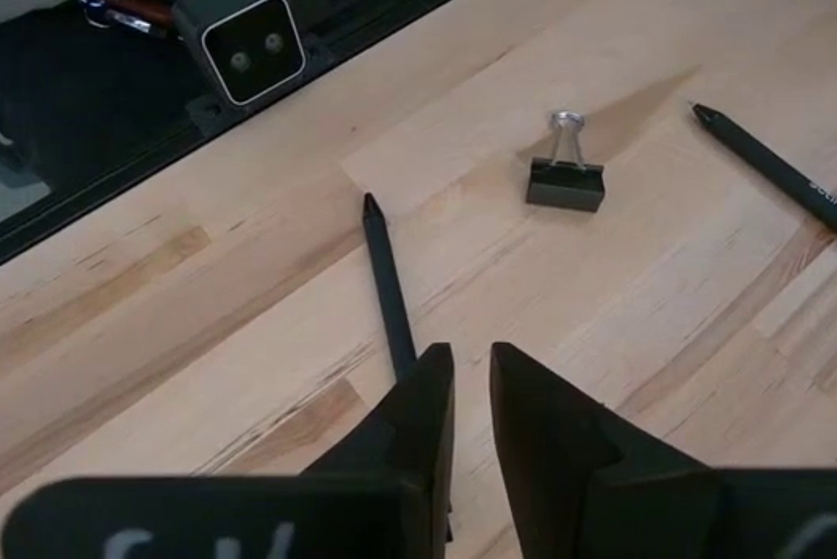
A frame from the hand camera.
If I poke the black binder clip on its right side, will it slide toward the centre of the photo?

yes

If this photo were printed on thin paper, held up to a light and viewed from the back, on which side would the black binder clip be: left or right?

left

